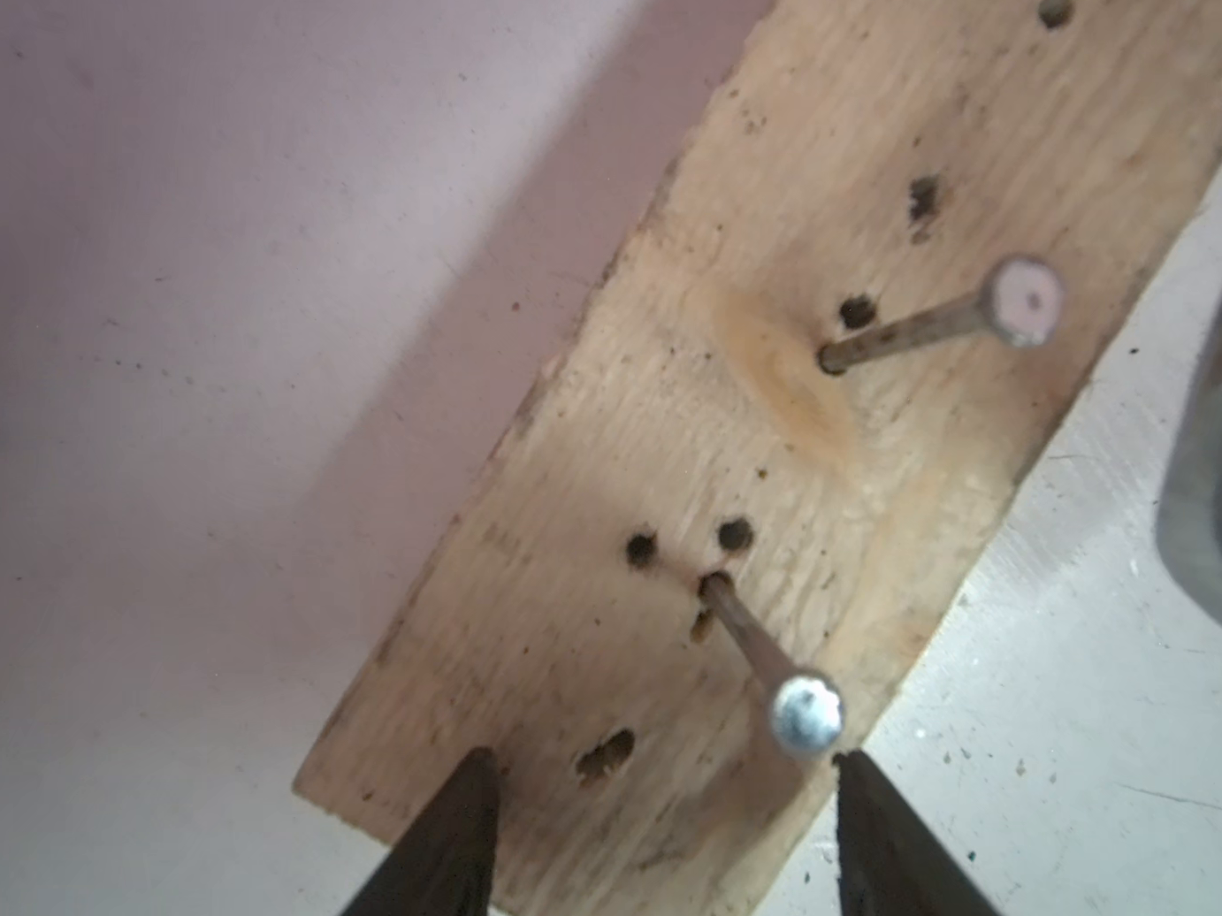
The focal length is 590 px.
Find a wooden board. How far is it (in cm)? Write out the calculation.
Position in the image: (904, 75)
Edges: (614, 260), (1007, 504)
Span in the image = sqrt((1007 - 614)^2 + (504 - 260)^2) = 463 px
Physical span ≈ 7.8 cm
Depth = focal length * physical span / span in the image = 590 * 7.8 / 463 = 9.9 cm
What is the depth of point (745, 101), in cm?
9.5
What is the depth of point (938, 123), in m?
0.098
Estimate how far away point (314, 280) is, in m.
0.126
